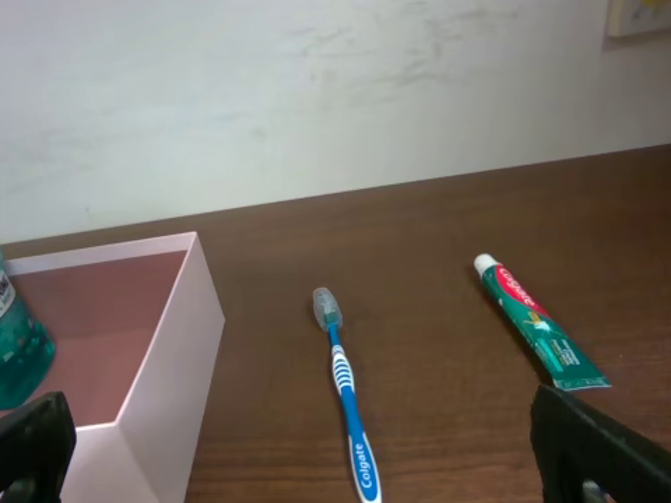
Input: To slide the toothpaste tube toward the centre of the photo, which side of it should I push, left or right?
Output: right
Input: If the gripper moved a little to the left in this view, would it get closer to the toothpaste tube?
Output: no
